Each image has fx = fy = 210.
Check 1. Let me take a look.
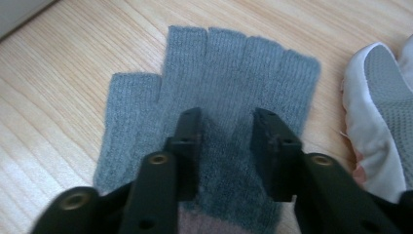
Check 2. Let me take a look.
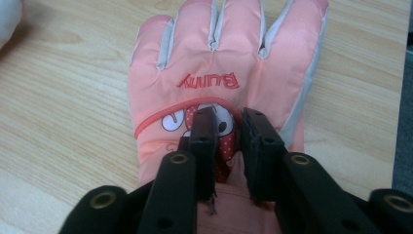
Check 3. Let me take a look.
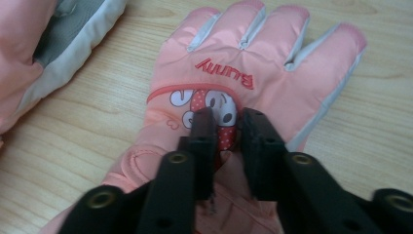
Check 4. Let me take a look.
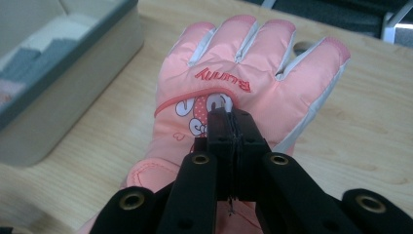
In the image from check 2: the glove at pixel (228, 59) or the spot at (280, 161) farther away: the glove at pixel (228, 59)
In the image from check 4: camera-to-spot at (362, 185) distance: 240 millimetres
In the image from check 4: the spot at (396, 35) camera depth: 1279 millimetres
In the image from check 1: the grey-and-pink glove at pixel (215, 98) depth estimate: 99 millimetres
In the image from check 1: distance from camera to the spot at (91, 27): 140 millimetres
